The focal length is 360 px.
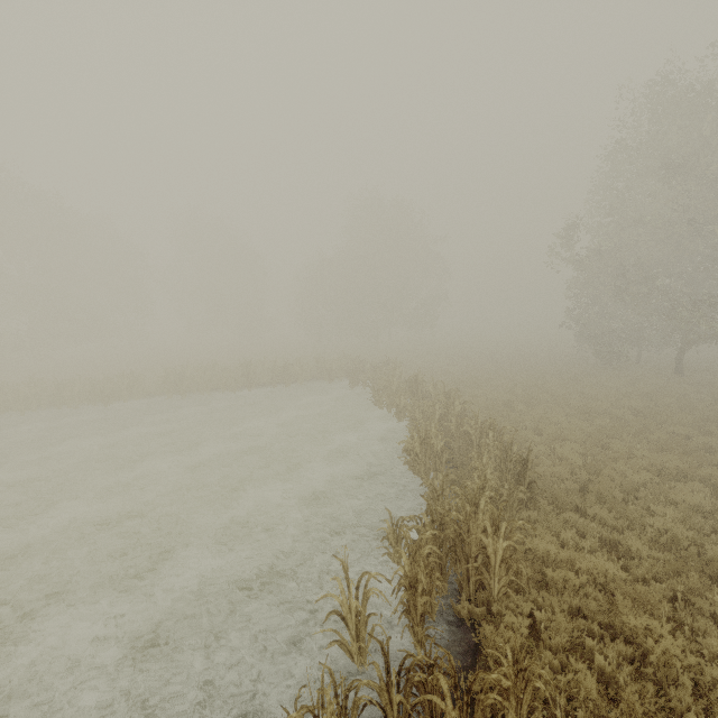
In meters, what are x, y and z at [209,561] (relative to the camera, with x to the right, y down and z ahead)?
(-3.56, 4.82, 8.54)

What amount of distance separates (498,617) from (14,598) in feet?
32.2

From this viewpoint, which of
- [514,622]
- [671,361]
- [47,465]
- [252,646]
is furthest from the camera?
[671,361]

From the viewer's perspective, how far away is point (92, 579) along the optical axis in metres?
8.09

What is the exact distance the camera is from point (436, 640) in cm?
602

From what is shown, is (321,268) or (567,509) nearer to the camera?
(567,509)

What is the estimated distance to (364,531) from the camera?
30.3 ft

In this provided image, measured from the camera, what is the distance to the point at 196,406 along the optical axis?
69.2 ft

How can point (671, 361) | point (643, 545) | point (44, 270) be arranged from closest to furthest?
point (643, 545) < point (671, 361) < point (44, 270)

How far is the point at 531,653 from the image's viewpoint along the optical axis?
5.58 metres

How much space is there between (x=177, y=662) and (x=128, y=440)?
12.7 meters

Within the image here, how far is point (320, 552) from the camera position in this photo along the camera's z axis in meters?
8.56

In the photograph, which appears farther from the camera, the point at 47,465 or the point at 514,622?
the point at 47,465

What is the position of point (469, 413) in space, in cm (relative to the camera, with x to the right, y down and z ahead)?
(555, 273, 1803)

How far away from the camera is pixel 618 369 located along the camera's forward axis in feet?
85.3

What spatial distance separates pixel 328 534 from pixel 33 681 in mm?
5699

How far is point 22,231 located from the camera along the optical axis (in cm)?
3150

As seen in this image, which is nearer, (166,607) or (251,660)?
(251,660)

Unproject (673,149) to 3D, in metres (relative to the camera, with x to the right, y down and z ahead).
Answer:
(16.34, -10.86, 18.64)

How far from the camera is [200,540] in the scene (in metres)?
9.39
